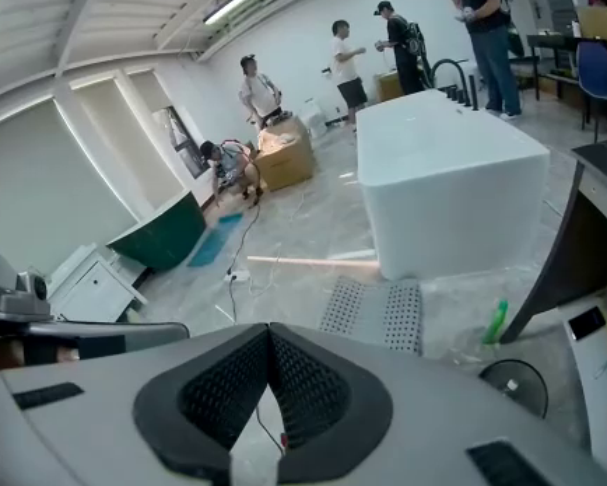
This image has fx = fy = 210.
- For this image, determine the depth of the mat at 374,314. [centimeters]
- 99.5cm
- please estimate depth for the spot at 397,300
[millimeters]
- 988mm
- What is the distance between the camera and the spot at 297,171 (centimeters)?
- 239.9cm
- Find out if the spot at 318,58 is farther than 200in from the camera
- nope
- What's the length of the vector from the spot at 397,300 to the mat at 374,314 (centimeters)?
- 13.0cm
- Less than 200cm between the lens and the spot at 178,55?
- nope
